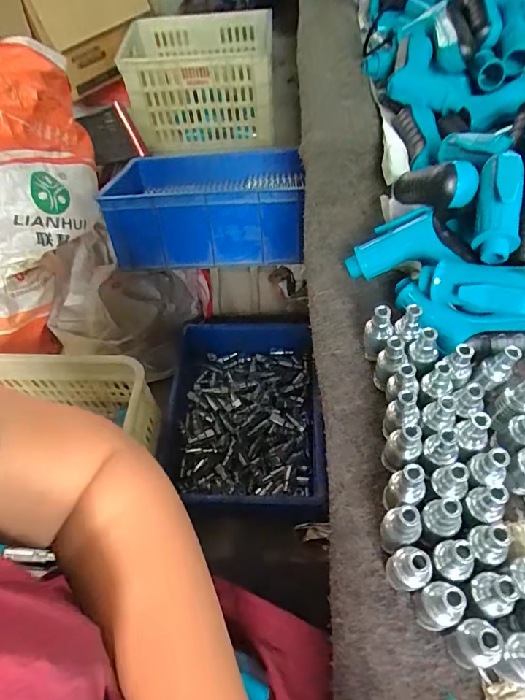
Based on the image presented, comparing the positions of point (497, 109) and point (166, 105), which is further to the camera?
point (166, 105)

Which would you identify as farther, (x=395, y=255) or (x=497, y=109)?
(x=497, y=109)

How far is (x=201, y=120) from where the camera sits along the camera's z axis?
1.57m

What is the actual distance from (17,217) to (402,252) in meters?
0.66

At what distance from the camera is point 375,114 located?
1.830 ft

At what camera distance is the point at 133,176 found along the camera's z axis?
93.1 cm

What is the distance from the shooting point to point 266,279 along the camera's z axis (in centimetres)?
116.7

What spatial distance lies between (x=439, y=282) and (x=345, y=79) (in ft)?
1.45

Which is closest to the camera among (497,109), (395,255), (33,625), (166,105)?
(33,625)

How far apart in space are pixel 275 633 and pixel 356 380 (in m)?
0.23

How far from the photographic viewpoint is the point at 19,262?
775 millimetres

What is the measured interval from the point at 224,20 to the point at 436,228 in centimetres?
165.0

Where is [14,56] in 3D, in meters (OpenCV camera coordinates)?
(-0.384, -0.454, 0.720)

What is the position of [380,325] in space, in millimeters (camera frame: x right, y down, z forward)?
(90, -18, 338)

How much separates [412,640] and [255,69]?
1.62 meters

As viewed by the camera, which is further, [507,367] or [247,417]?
[247,417]

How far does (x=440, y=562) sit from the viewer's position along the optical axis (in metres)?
0.25

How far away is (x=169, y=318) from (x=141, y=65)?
0.77 meters

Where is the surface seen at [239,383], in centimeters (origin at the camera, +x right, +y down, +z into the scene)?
(-4.6, 7.1, 90.8)

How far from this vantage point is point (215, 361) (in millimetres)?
988

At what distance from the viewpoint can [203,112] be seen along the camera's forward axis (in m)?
1.53

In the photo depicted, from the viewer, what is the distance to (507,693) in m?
0.23

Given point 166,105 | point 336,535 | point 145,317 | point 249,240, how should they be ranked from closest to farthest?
point 336,535 < point 249,240 < point 145,317 < point 166,105
